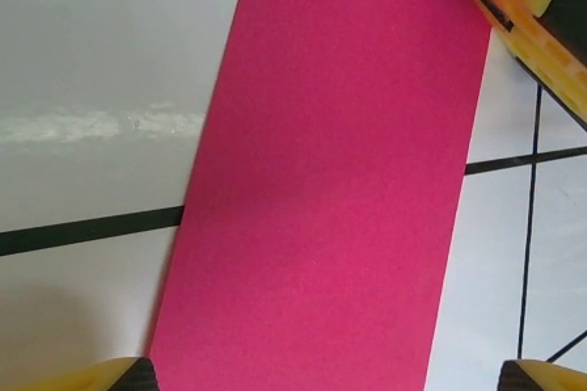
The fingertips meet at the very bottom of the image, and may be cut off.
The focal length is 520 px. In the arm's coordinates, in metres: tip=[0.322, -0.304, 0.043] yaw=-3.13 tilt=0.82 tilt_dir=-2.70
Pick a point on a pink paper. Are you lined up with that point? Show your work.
Pink paper: pixel (303, 288)
Where the gripper would land if lowered straight down: (225, 328)
Gap right in the image ≈ 0.023 m
Gap up in the image ≈ 0.005 m
Image right, in the arm's axes = (cos(yaw), sin(yaw)) = (cos(-3.13), sin(-3.13)) = (-1.000, -0.012)
Image up, in the arm's axes = (-sin(yaw), cos(yaw)) = (0.012, -1.000)
Move = gap right × image right + gap up × image up = 0.023 × (-1.000, -0.012) + 0.005 × (0.012, -1.000) = (-0.023, -0.005) m
New position = tip + move = (0.322, -0.304) + (-0.023, -0.005) = (0.299, -0.309) m
Length of the move = √((-0.023)² + (-0.005)²) = 0.024 m
Lined up (within 0.02 m)? 0.024 ≥ 0.02, so no
